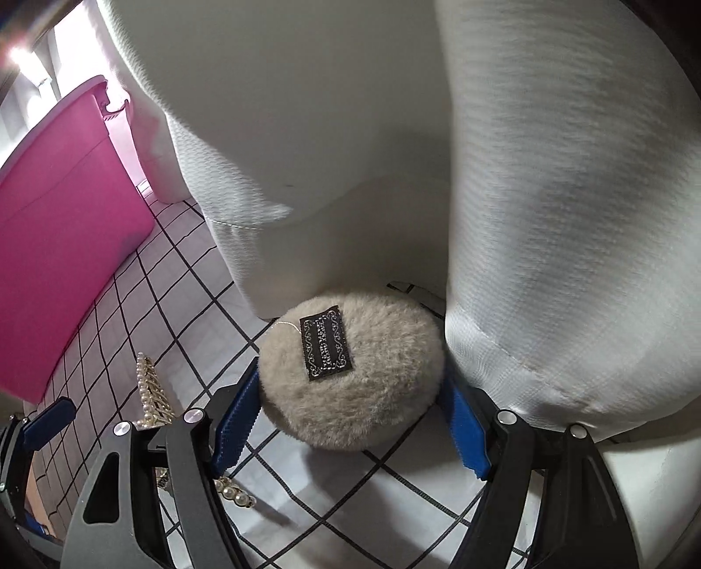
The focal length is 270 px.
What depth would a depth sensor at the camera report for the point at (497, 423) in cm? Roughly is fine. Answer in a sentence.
The image puts the point at (497, 423) at a depth of 7 cm.

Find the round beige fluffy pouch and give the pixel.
(351, 372)

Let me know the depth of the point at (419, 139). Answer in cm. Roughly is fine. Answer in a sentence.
Relative to the camera, the point at (419, 139) sits at a depth of 8 cm.

